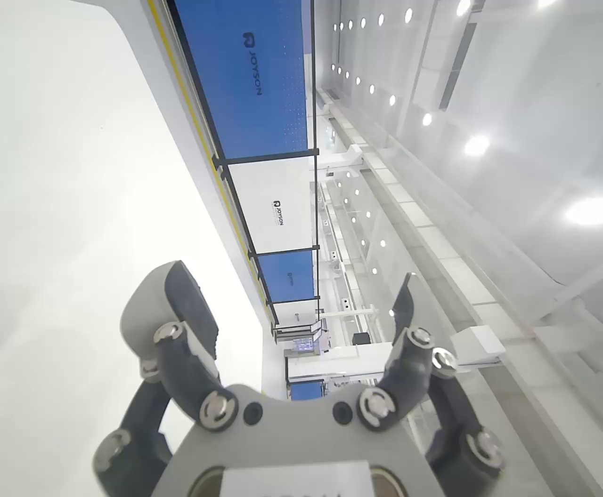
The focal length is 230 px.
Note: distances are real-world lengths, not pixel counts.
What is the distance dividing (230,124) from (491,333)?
4775 millimetres

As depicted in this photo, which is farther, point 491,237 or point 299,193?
point 491,237

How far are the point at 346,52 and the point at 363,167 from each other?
5.453m

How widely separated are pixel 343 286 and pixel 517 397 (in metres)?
4.232

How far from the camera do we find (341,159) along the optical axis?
7624 millimetres

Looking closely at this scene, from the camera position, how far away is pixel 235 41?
155.1 cm

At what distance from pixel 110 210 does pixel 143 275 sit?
0.284 feet

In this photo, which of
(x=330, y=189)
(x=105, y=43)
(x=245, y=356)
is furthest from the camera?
(x=330, y=189)

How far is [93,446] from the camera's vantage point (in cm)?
18.8

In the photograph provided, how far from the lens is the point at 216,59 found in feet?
5.328

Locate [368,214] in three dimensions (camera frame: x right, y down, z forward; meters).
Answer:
(2.447, -1.643, 7.241)

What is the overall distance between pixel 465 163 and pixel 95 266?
6127 millimetres

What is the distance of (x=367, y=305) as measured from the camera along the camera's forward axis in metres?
6.402

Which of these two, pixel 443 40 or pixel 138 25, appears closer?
pixel 138 25

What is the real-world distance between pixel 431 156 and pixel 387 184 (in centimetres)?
126.5

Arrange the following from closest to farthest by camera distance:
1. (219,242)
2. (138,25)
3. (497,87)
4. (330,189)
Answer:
(219,242), (138,25), (497,87), (330,189)

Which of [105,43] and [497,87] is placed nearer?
[105,43]

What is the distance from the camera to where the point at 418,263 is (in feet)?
17.391

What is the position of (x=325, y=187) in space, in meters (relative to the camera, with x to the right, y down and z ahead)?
(1.210, -3.163, 8.938)

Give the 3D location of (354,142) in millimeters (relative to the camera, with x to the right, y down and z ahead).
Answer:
(2152, -4533, 7998)

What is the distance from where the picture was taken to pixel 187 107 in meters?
1.659

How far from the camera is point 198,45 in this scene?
5.118ft

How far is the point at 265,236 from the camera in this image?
2.759 meters
